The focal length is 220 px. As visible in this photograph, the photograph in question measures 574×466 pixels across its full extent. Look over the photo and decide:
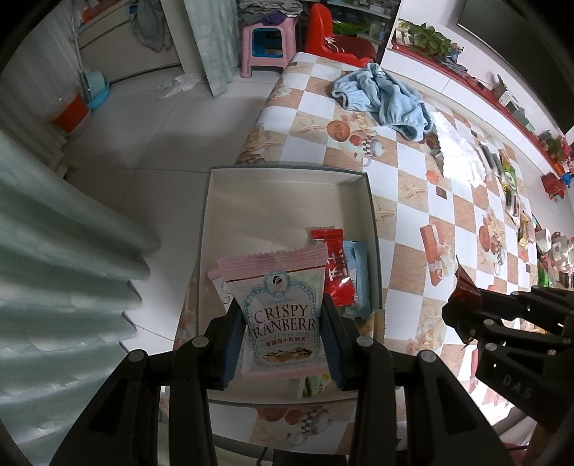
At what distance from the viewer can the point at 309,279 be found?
0.350ft

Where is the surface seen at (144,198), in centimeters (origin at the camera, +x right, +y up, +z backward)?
(-65.9, 22.2, -89.9)

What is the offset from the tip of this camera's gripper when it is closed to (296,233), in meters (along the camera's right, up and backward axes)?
(0.018, 0.049, -0.141)

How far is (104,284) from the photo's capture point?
585mm

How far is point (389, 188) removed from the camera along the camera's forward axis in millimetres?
300

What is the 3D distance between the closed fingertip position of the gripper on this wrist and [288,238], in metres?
0.145

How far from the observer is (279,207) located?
27.9cm

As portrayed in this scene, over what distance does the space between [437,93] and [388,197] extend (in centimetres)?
182.0

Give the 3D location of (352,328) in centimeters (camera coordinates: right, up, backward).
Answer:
(3.0, -3.6, -8.7)

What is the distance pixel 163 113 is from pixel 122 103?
0.583 meters

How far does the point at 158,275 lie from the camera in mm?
817

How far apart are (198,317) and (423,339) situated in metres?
0.295

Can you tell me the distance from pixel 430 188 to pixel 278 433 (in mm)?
438

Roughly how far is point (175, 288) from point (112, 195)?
65.4 centimetres

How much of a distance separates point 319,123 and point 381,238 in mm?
213

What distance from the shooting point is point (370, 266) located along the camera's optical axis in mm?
252

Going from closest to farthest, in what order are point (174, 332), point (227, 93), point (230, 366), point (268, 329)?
point (230, 366) < point (268, 329) < point (174, 332) < point (227, 93)

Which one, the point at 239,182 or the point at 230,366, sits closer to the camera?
the point at 230,366

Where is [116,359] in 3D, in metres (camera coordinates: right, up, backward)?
(-0.659, -0.455, -0.603)

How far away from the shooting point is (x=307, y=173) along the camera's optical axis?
0.273 metres

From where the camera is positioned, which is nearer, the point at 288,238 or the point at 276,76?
the point at 288,238

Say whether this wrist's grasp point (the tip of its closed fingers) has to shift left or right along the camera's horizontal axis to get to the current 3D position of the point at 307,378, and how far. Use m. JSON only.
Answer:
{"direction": "right", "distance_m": 0.028}

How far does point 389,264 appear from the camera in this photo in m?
0.270

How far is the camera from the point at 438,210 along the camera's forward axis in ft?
0.964

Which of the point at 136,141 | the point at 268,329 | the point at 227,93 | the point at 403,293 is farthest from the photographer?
the point at 227,93

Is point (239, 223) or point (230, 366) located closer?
point (230, 366)

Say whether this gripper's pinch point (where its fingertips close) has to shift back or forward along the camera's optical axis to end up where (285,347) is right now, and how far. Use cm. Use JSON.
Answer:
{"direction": "back", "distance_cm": 2.5}
